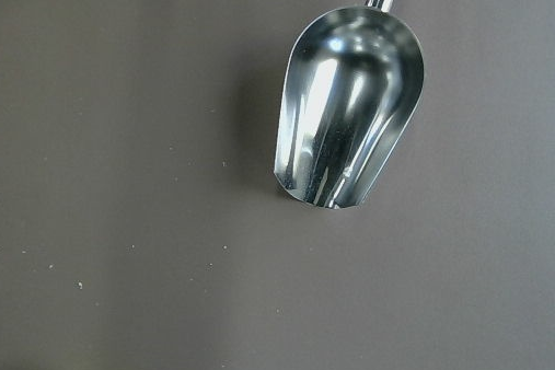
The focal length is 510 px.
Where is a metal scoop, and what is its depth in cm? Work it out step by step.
Pixel: (353, 88)
Edge pixels: (301, 34), (421, 54)
Size in pixels = √((421 − 301)² + (54 − 34)²) = 122 px
Physical size ≈ 8.5 cm
Depth = focal length × physical size ÷ size in pixels = 510 × 8.5 ÷ 122 = 35.5 cm
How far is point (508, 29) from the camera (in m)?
0.398
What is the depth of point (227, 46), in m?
0.403
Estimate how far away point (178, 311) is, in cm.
37.9
